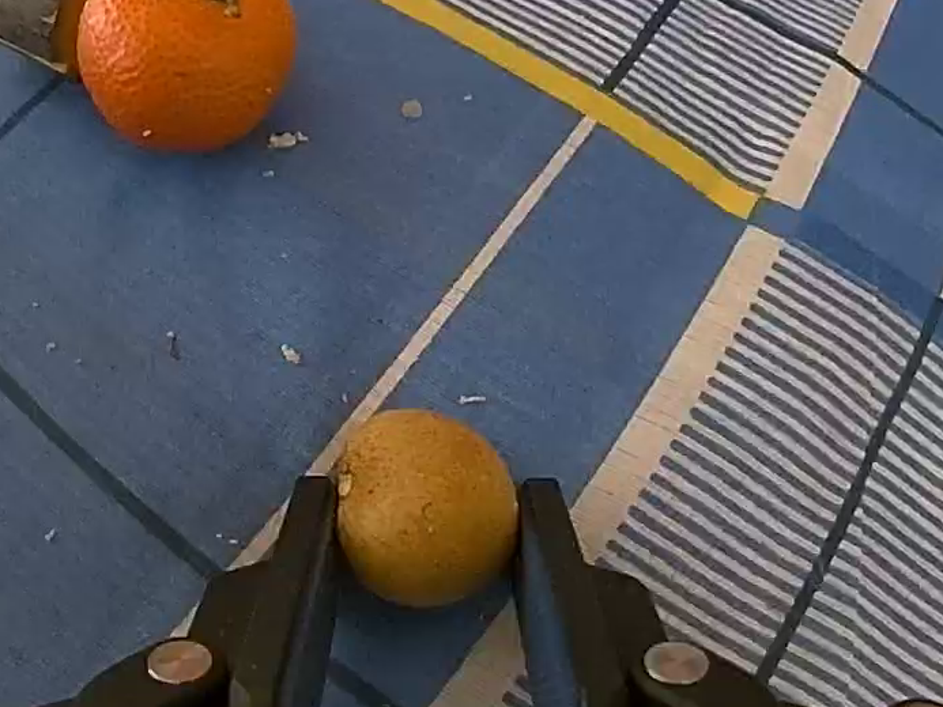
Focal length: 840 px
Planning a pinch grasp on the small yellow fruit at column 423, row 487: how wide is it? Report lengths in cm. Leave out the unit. 2.3
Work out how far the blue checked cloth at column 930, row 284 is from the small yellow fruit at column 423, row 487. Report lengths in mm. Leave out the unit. 106
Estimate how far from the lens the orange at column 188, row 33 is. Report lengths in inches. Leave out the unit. 5.0
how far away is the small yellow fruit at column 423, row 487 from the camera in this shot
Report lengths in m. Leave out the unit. 0.103
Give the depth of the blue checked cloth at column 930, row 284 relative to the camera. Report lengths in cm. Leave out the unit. 14.0
